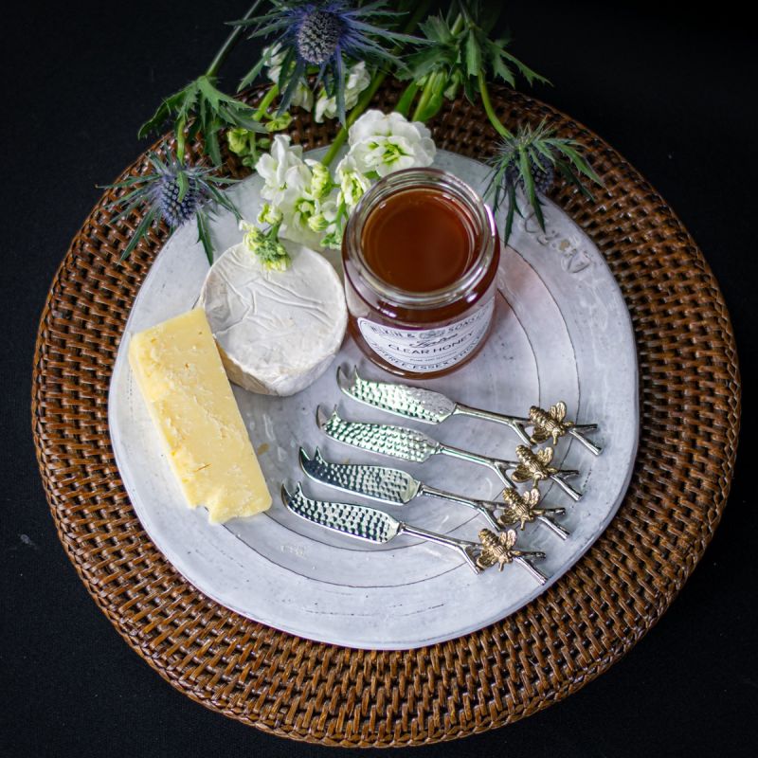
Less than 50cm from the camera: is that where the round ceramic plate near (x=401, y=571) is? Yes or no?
No

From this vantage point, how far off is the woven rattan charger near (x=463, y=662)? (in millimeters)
Looks like 623mm.

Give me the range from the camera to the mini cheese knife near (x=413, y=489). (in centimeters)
Depth: 63.0cm.

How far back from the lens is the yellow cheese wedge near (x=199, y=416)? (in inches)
About 24.3in from the camera.

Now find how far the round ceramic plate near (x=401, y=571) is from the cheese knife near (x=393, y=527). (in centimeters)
Around 2.2cm.

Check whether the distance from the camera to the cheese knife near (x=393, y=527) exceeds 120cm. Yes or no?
No

